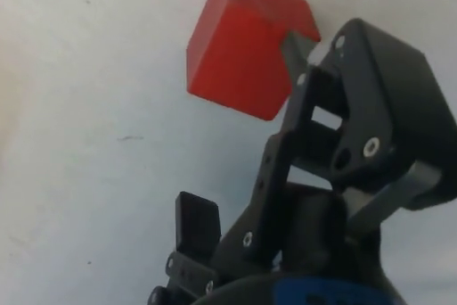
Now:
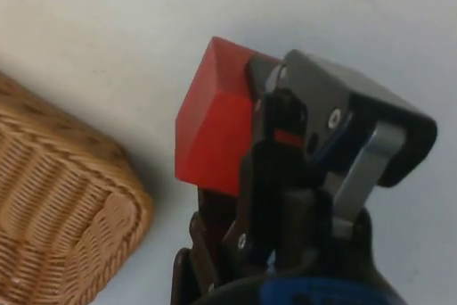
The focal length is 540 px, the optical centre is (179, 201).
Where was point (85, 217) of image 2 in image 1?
out of view
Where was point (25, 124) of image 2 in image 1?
out of view
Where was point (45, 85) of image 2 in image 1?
out of view
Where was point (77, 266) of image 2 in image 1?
out of view
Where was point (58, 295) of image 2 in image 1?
out of view
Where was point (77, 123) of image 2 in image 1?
out of view
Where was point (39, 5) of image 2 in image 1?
out of view
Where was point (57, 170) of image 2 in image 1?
out of view
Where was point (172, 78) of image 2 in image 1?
out of view
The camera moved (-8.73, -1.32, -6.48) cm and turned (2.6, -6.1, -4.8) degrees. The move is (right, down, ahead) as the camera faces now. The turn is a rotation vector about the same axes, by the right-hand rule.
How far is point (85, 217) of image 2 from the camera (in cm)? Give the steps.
Same point in image 1: out of view, so can't triangulate
Estimated depth ≈ 45.4 cm
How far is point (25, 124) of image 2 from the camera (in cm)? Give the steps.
Same point in image 1: out of view, so can't triangulate
Estimated depth ≈ 34.3 cm
